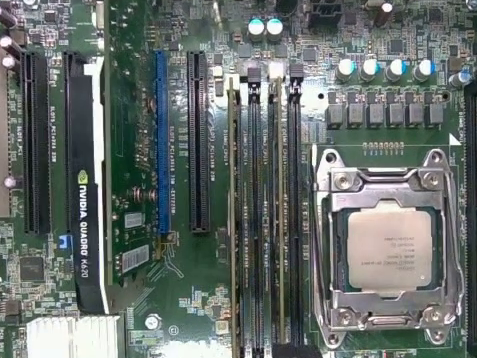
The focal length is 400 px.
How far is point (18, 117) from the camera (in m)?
0.200
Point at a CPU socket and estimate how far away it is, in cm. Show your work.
Pixel: (387, 250)
Edges: (387, 168), (387, 329)
Size in the image = 329 − 168 = 161 px
True size ≈ 8.3 cm
Depth = focal length × true size / size in the image = 400 × 8.3 / 161 = 20.6 cm
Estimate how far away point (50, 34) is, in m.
0.200
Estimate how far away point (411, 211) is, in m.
0.201
